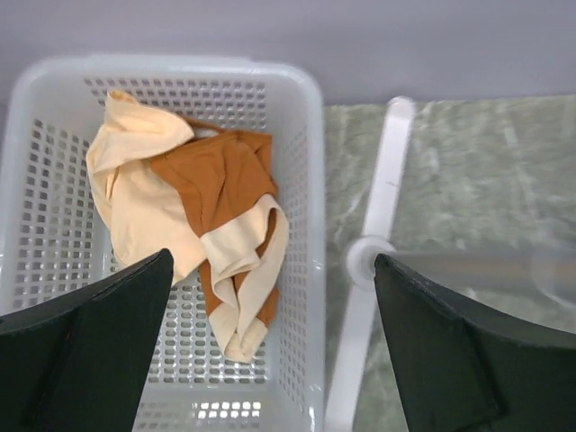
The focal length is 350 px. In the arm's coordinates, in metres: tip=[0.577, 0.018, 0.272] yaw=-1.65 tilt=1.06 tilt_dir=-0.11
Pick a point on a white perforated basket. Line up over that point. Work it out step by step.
White perforated basket: pixel (55, 240)
Where the gripper would land: (272, 273)
Offset right in the image ≈ -0.202 m
Offset up in the image ≈ 0.026 m
Image right, in the arm's axes = (cos(yaw), sin(yaw)) = (cos(-1.65), sin(-1.65)) = (-0.079, -0.997)
Image up, in the arm's axes = (-sin(yaw), cos(yaw)) = (0.997, -0.079)
Move = offset right × image right + offset up × image up = -0.202 × (-0.079, -0.997) + 0.026 × (0.997, -0.079) = (0.042, 0.199) m
New position = tip + move = (0.577, 0.018) + (0.042, 0.199) = (0.619, 0.217) m
Length of the move = √(0.042² + 0.199²) = 0.203 m
Lined up to begin with (within 0.02 m)? 0.203 ≥ 0.02, so no
